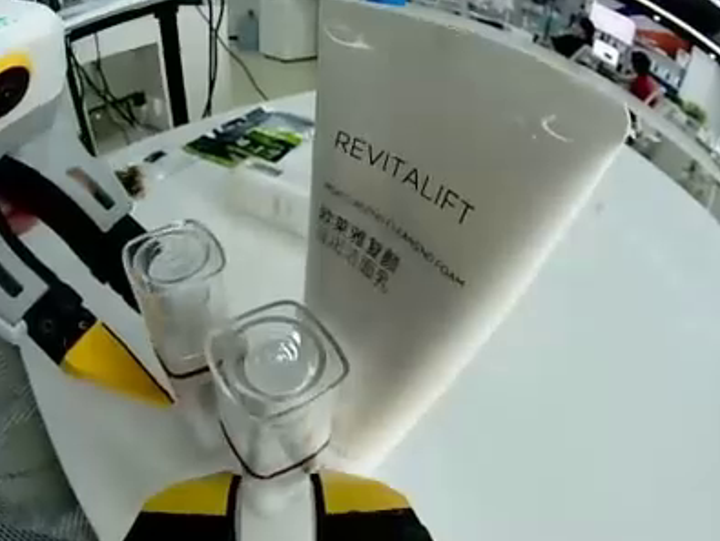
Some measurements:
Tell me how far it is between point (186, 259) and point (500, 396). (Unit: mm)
~200mm

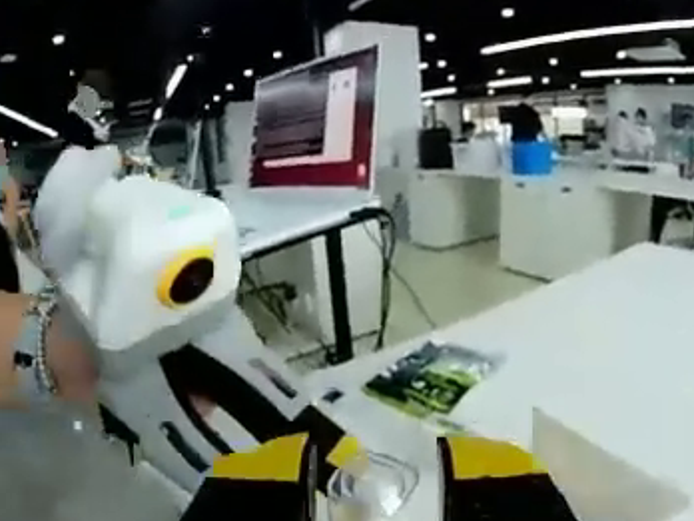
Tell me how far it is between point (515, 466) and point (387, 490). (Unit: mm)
~54mm

